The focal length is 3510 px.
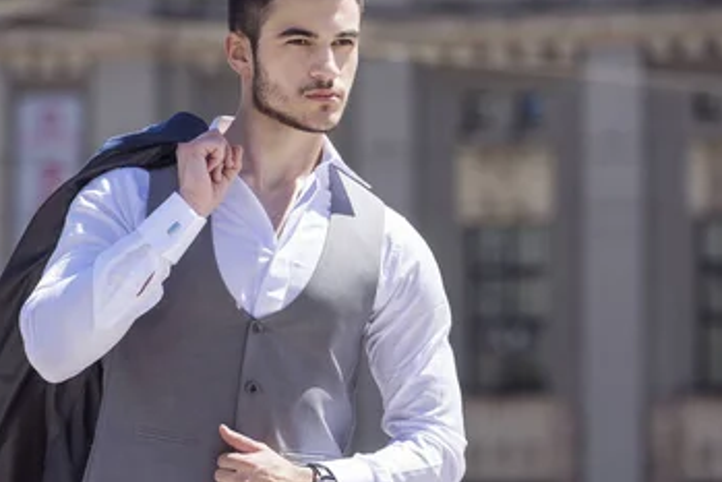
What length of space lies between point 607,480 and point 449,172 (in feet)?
17.1

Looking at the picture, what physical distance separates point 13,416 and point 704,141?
4700 centimetres

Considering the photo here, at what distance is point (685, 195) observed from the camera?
169ft

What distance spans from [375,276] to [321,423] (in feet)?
0.76

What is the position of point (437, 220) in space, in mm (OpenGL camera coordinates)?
(1140, 308, -52299)

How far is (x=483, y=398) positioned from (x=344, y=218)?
46996 mm

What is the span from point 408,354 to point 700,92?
47.2 m

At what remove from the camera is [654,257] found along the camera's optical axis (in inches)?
2042

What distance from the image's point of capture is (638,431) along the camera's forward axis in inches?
2034

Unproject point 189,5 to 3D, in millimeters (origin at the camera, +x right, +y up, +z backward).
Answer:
(-2648, 3638, -54090)

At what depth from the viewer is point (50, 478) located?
4.79 m

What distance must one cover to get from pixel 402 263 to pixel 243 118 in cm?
30

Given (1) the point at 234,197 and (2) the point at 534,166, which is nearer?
(1) the point at 234,197

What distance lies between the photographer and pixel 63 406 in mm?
4791

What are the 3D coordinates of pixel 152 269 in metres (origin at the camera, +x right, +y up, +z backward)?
(-0.26, -0.04, -4.42)

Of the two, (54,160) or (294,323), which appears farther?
(54,160)

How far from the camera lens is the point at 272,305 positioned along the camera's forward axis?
4631 mm

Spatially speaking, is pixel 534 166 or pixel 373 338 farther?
pixel 534 166

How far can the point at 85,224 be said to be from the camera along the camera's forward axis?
468cm

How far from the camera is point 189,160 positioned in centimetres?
458

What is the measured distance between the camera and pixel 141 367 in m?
4.61
